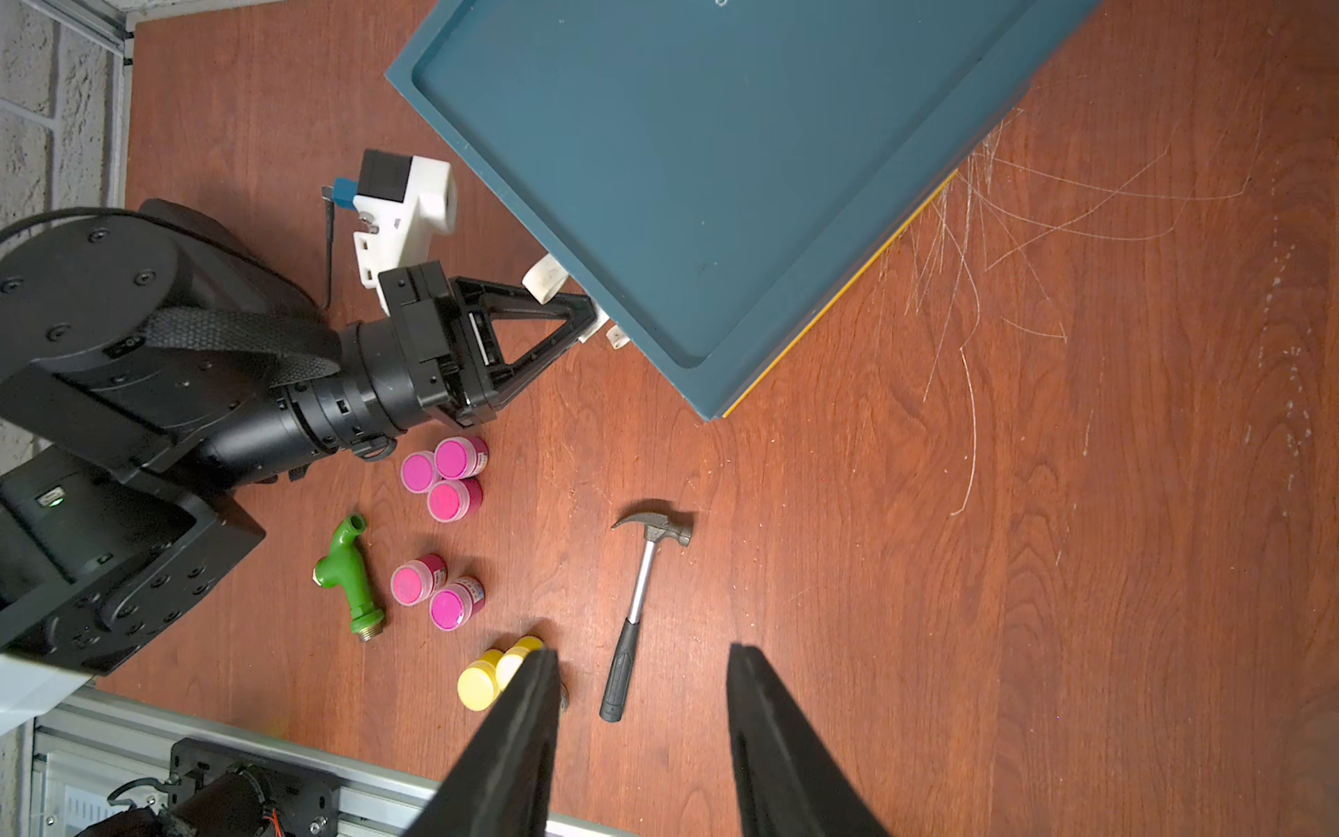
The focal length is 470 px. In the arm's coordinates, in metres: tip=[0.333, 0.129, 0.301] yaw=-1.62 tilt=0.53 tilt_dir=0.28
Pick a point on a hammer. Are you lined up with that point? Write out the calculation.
Hammer: pixel (662, 530)
Going straight down, the gripper lands at: (714, 493)
Gap right in the picture ≈ -0.040 m
Gap up in the picture ≈ -0.027 m
Picture right, in the arm's axes = (cos(yaw), sin(yaw)) = (cos(-1.62), sin(-1.62)) = (-0.049, -0.999)
Picture up, in the arm's axes = (-sin(yaw), cos(yaw)) = (0.999, -0.049)
Move = gap right × picture right + gap up × picture up = -0.040 × (-0.049, -0.999) + (-0.027) × (0.999, -0.049) = (-0.025, 0.041) m
Goal = tip + move = (0.333, 0.129) + (-0.025, 0.041) = (0.308, 0.170) m
Length of the move = √((-0.025)² + 0.041²) = 0.048 m
Lined up (within 0.02 m)? 0.048 ≥ 0.02, so no
